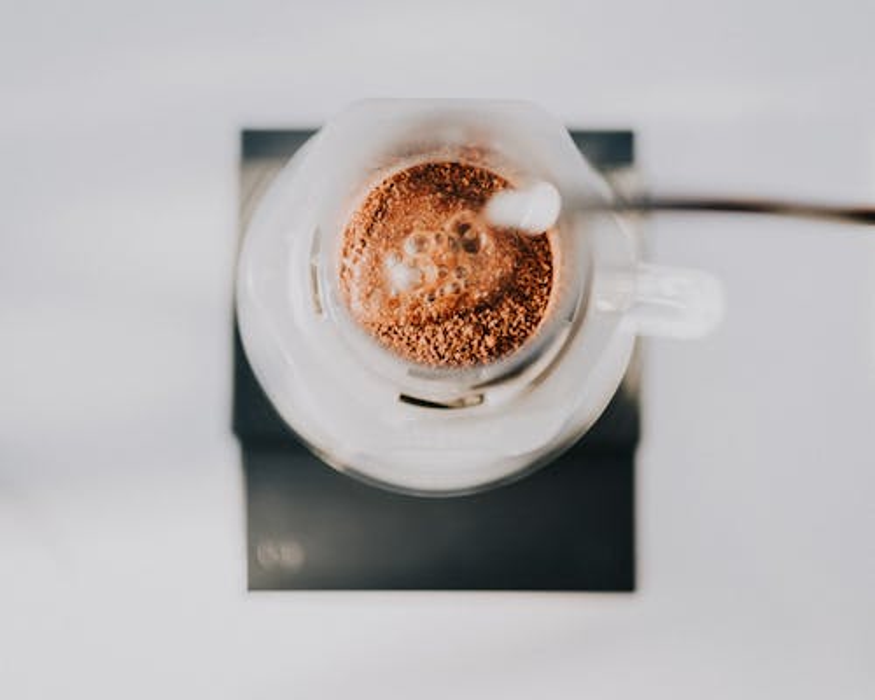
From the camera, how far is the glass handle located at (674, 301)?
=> 45.7 cm
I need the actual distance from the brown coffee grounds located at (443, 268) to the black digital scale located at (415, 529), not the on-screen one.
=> 8.2 cm
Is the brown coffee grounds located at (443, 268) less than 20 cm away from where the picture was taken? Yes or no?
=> No
